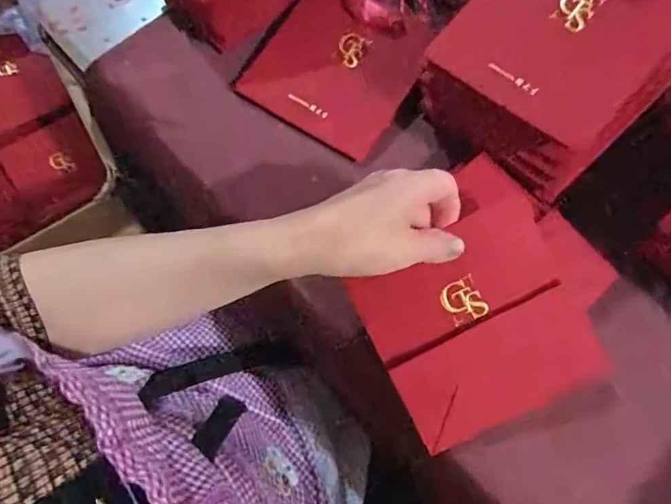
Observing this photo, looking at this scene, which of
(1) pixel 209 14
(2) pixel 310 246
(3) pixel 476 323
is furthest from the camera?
(1) pixel 209 14

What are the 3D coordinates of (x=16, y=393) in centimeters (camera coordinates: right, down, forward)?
(-16.2, 7.1, 26.6)

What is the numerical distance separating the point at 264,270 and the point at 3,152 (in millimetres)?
583

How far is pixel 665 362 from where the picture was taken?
0.391 meters

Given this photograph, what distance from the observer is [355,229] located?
12.16 inches

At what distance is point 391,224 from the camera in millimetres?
314

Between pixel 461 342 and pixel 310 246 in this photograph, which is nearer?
pixel 310 246

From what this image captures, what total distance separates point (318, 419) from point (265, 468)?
94 millimetres

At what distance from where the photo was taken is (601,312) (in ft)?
1.273

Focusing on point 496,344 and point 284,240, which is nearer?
point 284,240

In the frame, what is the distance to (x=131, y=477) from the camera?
0.243 metres

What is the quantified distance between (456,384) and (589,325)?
11.1 centimetres

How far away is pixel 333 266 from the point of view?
326 mm

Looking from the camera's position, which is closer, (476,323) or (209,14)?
(476,323)

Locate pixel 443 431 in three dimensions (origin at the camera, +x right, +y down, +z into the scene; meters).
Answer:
(0.077, 0.128, 0.370)

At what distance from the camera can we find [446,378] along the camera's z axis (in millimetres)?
367

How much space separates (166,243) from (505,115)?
10.20 inches

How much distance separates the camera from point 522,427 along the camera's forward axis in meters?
0.374

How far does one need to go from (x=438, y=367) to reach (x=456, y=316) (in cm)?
3.8

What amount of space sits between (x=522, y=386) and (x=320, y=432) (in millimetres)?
249

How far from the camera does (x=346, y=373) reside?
0.549 meters

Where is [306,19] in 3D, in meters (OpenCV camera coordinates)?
(-0.027, -0.219, 0.493)

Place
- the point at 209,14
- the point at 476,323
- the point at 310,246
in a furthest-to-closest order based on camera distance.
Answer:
the point at 209,14
the point at 476,323
the point at 310,246
